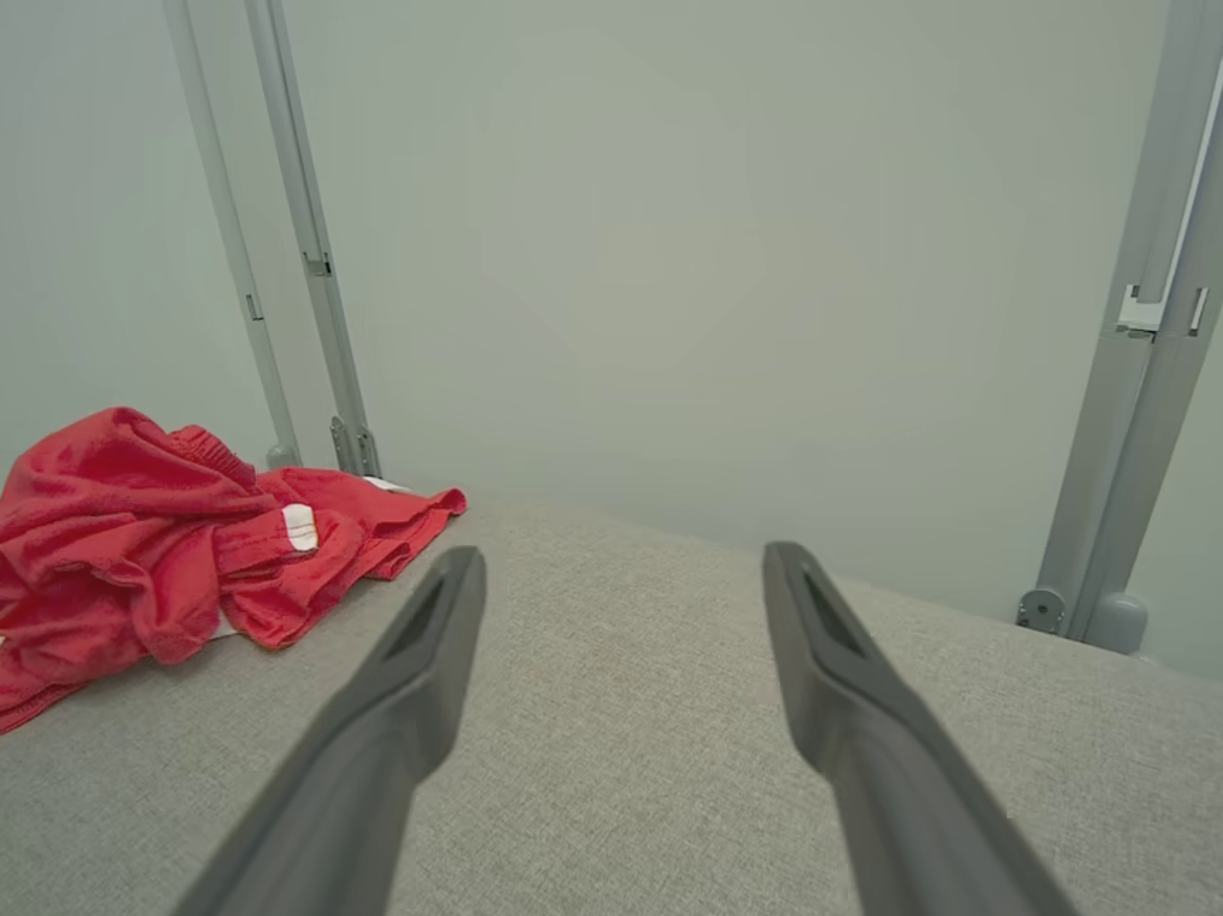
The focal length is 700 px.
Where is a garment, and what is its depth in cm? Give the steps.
Location: (156, 553)
Edges: (144, 415), (212, 638)
Size in the image = √((212 − 144)² + (638 − 415)²) = 233 px
Real size ≈ 13.0 cm
Depth = focal length × real size ÷ size in the image = 700 × 13.0 ÷ 233 = 39.1 cm
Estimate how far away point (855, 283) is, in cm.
61.7
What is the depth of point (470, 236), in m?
0.862
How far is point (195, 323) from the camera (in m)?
0.919
